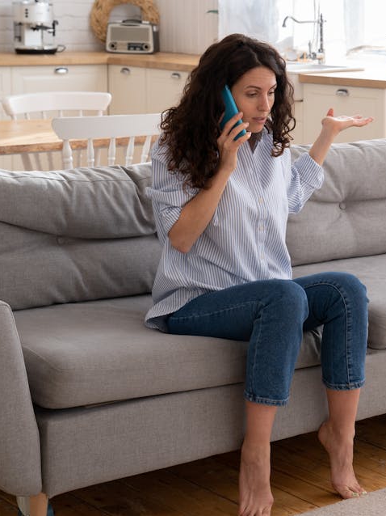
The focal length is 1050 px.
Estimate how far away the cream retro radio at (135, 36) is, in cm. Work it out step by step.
Endpoints: (106, 35), (158, 37)
Physical span ≈ 31.6 cm
Apparent span = √((158 - 106)² + (37 - 35)²) = 52 px
Depth = focal length · physical span / apparent span = 1050 · 31.6 / 52 = 638.1 cm
